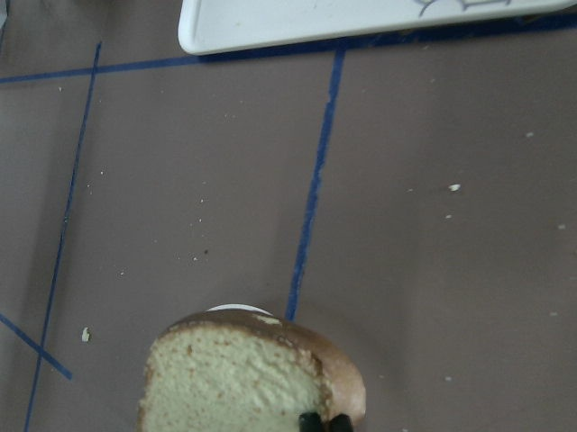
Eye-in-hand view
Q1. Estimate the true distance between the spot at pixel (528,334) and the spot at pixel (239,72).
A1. 0.322 m.

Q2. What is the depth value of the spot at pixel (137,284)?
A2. 0.460 m.

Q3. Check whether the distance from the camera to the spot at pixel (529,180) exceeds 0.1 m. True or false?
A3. True.

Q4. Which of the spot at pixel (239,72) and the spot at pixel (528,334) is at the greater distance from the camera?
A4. The spot at pixel (239,72).

